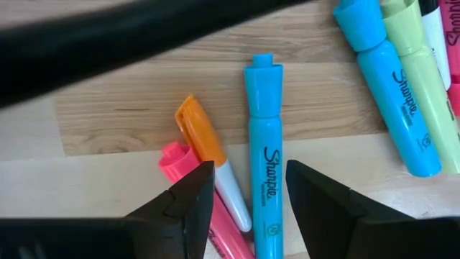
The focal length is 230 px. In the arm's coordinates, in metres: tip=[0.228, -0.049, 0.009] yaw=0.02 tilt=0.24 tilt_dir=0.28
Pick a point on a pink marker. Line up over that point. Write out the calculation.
Pink marker: at (177, 162)
Where the gripper would land: (239, 153)
Error right in the image ≈ -0.034 m
Error up in the image ≈ 0.005 m (as if seen from straight overhead; perspective puts the point's pixel below the landing spot)
Image right, in the arm's axes = (cos(yaw), sin(yaw)) = (cos(0.02), sin(0.02)) = (1.000, 0.020)
Image up, in the arm's axes = (-sin(yaw), cos(yaw)) = (-0.020, 1.000)
Move = error right × image right + error up × image up = -0.034 × (1.000, 0.020) + 0.005 × (-0.020, 1.000) = (-0.034, 0.004) m
Target = tip + move = (0.228, -0.049) + (-0.034, 0.004) = (0.194, -0.045) m
Distance to move = √((-0.034)² + 0.004²) = 0.034 m
Lined up before moving (within 0.02 m)? 0.034 ≥ 0.02, so no
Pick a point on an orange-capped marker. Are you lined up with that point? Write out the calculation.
Orange-capped marker: at (192, 119)
Where the gripper would land: (239, 153)
Error right in the image ≈ -0.026 m
Error up in the image ≈ 0.024 m
Image right, in the arm's axes = (cos(yaw), sin(yaw)) = (cos(0.02), sin(0.02)) = (1.000, 0.020)
Image up, in the arm's axes = (-sin(yaw), cos(yaw)) = (-0.020, 1.000)
Move = error right × image right + error up × image up = -0.026 × (1.000, 0.020) + 0.024 × (-0.020, 1.000) = (-0.026, 0.023) m
Target = tip + move = (0.228, -0.049) + (-0.026, 0.023) = (0.202, -0.026) m
Distance to move = √((-0.026)² + 0.023²) = 0.035 m
Lined up (within 0.02 m)? 0.035 ≥ 0.02, so no
